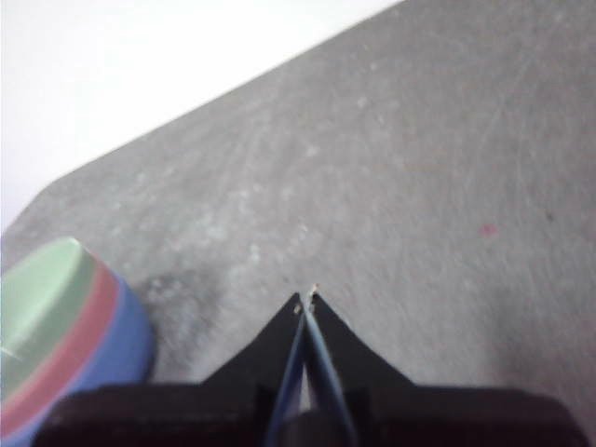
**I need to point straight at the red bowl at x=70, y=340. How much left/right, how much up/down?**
Left by 15.4 cm and down by 10.0 cm.

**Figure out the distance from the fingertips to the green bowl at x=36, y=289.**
Around 30.3 cm.

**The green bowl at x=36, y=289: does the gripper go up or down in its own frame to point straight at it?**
Down.

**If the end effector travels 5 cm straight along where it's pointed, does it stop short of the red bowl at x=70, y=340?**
Yes.

